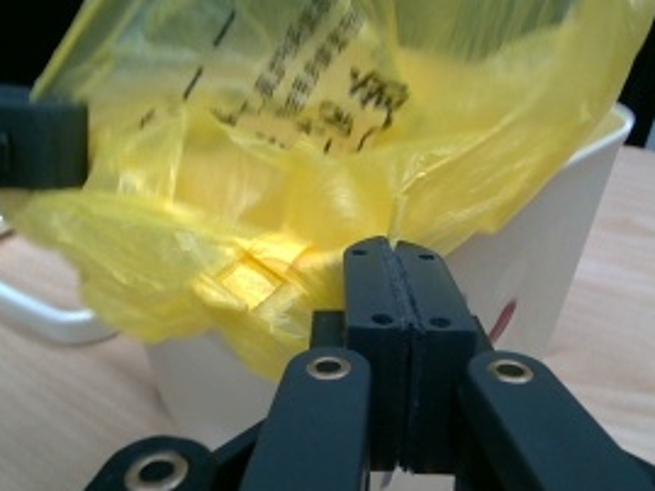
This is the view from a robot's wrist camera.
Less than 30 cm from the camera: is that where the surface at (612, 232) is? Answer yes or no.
No

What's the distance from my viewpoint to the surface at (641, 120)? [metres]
Roughly 1.785 m from the viewpoint.

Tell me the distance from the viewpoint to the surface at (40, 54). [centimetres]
Close to 115.4 cm.

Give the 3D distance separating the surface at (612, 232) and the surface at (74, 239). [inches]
The distance is about 14.8 in.

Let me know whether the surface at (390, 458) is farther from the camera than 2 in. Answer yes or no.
Yes

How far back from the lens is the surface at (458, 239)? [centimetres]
I'd say 12.7 cm.

